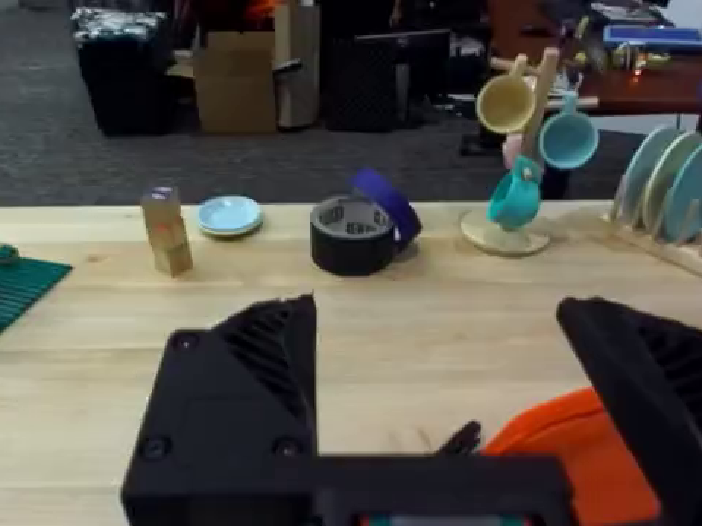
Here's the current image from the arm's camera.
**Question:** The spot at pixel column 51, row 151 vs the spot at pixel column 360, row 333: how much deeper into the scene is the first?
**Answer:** 2.489 meters

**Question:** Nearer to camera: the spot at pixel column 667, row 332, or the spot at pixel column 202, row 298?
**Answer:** the spot at pixel column 667, row 332

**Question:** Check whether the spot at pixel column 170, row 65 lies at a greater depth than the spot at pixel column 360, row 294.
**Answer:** yes

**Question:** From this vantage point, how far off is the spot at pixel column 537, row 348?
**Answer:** 0.490 meters

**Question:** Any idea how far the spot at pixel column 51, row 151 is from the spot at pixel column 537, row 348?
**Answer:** 3.220 meters

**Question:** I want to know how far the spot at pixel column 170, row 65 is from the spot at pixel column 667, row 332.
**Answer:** 3.545 meters

